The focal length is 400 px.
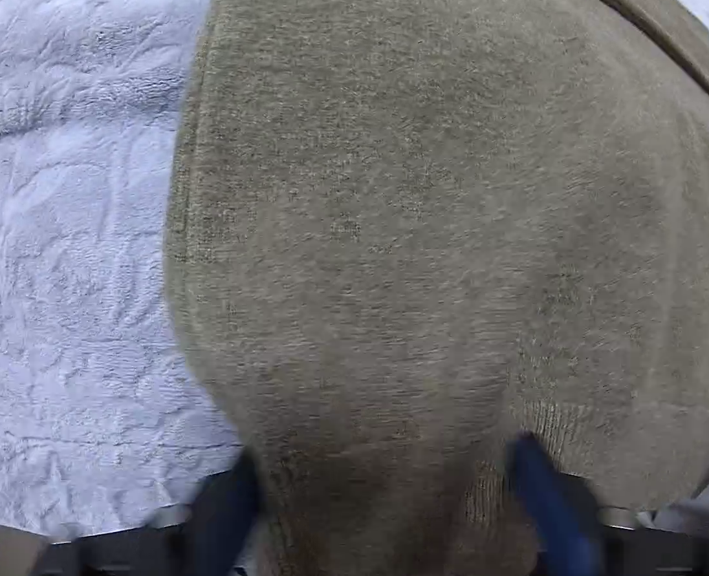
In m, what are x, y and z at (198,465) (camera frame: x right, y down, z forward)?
(-0.046, 0.049, 0.099)

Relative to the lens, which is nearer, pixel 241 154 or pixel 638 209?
pixel 241 154

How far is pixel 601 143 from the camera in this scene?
125mm

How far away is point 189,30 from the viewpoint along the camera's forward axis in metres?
0.116

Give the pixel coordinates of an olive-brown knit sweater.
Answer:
(457, 202)

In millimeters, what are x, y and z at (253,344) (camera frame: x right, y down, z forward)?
(-26, 14, 97)

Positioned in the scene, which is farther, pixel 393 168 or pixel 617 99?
pixel 617 99

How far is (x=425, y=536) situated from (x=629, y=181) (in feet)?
0.499

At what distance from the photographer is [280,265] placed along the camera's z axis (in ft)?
0.329

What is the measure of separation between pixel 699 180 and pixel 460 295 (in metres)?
0.162

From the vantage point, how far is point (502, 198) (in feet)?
0.370

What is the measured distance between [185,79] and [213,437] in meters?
0.116

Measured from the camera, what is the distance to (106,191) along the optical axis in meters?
0.105

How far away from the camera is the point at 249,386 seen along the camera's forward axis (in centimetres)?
9.6

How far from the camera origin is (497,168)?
11.3 centimetres

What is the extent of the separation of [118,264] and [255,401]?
58 mm

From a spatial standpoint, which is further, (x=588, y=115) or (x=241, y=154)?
(x=588, y=115)

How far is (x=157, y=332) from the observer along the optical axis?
102 mm

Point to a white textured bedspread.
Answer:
(17, 228)
